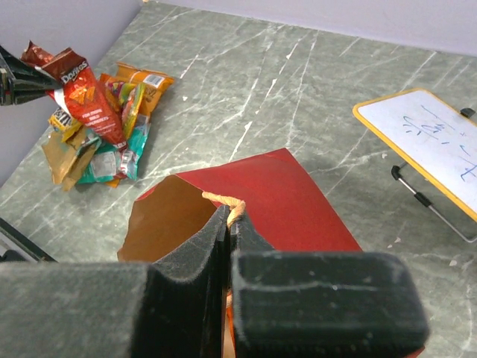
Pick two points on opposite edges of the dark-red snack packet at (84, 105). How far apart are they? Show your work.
Physical size ≈ 7.3 cm
Endpoints: (71, 115), (104, 92)
Size in pixels = √((104 − 71)² + (115 − 92)²) = 40 px
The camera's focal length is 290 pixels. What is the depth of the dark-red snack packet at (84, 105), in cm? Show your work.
Distance from the camera = focal length × physical size / size in pixels = 290 × 7.3 / 40 = 52.9 cm
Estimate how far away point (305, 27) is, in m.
0.672
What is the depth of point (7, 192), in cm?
69.1
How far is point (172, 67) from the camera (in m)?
0.722
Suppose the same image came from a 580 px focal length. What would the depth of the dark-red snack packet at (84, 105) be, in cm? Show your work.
Distance from the camera = focal length × physical size / size in pixels = 580 × 7.3 / 40 = 105.8 cm
